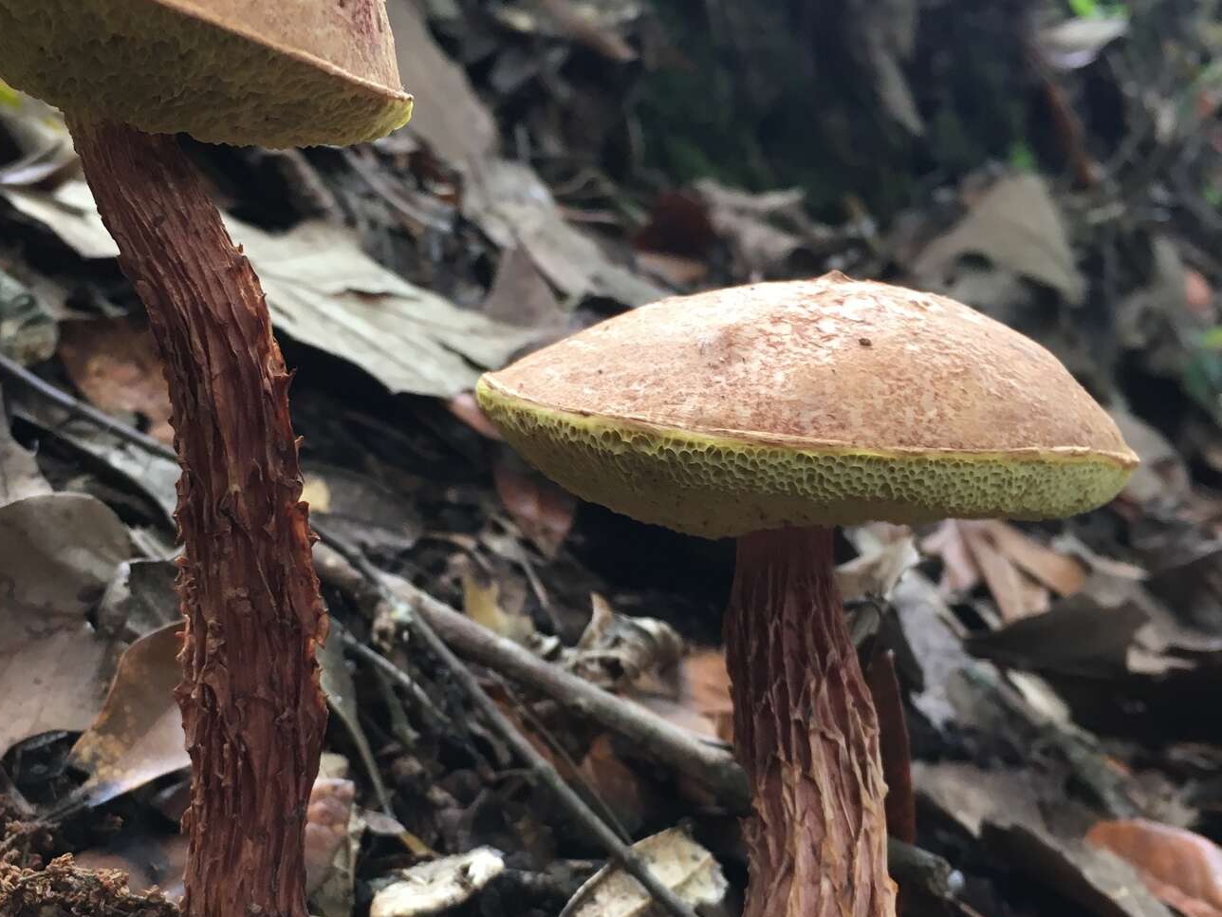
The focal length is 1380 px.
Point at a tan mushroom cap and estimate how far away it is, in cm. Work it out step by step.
Pixel: (810, 415)
Opposite edges: (478, 398), (1114, 427)
Span in the image = sqrt((1114 - 478)**2 + (427 - 398)**2) = 637 px
Physical span ~ 7.9 cm
Depth = focal length * physical span / span in the image = 1380 * 7.9 / 637 = 17.1 cm
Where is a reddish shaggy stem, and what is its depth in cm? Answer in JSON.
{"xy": [245, 652], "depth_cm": 16.8}
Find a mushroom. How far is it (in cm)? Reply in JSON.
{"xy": [152, 53], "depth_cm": 13.8}
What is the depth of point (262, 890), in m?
0.170
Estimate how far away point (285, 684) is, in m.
0.169
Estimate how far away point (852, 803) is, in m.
0.200
